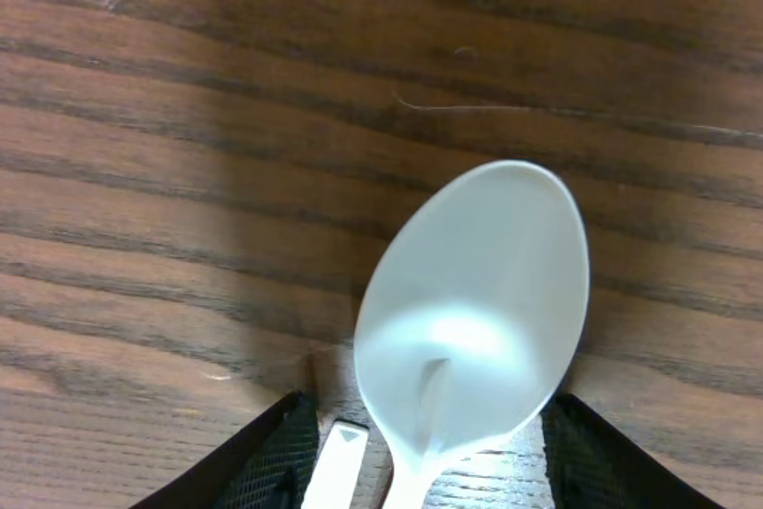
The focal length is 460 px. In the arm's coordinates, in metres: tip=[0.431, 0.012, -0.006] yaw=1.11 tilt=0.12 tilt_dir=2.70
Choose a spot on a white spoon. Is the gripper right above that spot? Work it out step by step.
White spoon: at (475, 303)
Going straight down, the gripper lands at: (419, 418)
Offset right in the picture ~ 0.010 m
Offset up in the picture ~ 0.029 m
Picture right, in the arm's axes = (cos(yaw), sin(yaw)) = (cos(1.11), sin(1.11)) = (0.445, 0.896)
Picture up, in the arm's axes = (-sin(yaw), cos(yaw)) = (-0.896, 0.445)
Move = offset right * picture right + offset up * picture up = 0.010 * (0.445, 0.896) + 0.029 * (-0.896, 0.445) = (-0.022, 0.022) m
Target = tip + move = (0.431, 0.012) + (-0.022, 0.022) = (0.409, 0.034) m
Length of the move = sqrt((-0.022)**2 + 0.022**2) = 0.031 m
Lined up (within 0.02 m)? 0.031 >= 0.02, so no
